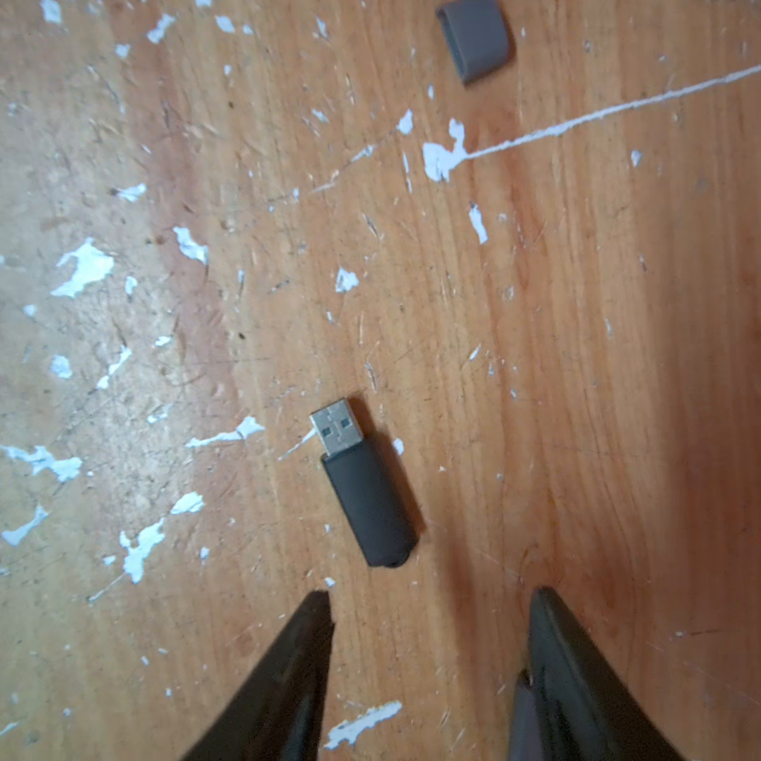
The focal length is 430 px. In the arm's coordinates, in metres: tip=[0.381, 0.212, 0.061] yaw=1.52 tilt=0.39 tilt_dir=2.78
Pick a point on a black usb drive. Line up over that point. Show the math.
Black usb drive: pixel (383, 529)
Spot straight below the gripper: (419, 528)
Gap right in the image ≈ -0.011 m
Gap up in the image ≈ 0.001 m
Image right, in the arm's axes = (cos(yaw), sin(yaw)) = (cos(1.52), sin(1.52)) = (0.051, 0.999)
Image up, in the arm's axes = (-sin(yaw), cos(yaw)) = (-0.999, 0.051)
Move = gap right × image right + gap up × image up = -0.011 × (0.051, 0.999) + 0.001 × (-0.999, 0.051) = (-0.002, -0.011) m
New position = tip + move = (0.381, 0.212) + (-0.002, -0.011) = (0.379, 0.201) m
Length of the move = √((-0.002)² + (-0.011)²) = 0.011 m
Lined up before the move (within 0.02 m)? 0.011 < 0.02, so yes
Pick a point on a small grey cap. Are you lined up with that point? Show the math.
Small grey cap: pixel (472, 27)
Spot straight below the gripper: (419, 528)
Gap right in the image ≈ 0.015 m
Gap up in the image ≈ 0.139 m
Image right, in the arm's axes = (cos(yaw), sin(yaw)) = (cos(1.52), sin(1.52)) = (0.051, 0.999)
Image up, in the arm's axes = (-sin(yaw), cos(yaw)) = (-0.999, 0.051)
Move = gap right × image right + gap up × image up = 0.015 × (0.051, 0.999) + 0.139 × (-0.999, 0.051) = (-0.138, 0.022) m
New position = tip + move = (0.381, 0.212) + (-0.138, 0.022) = (0.243, 0.234) m
Length of the move = √((-0.138)² + 0.022²) = 0.140 m
Lined up (within 0.02 m)? 0.140 ≥ 0.02, so no
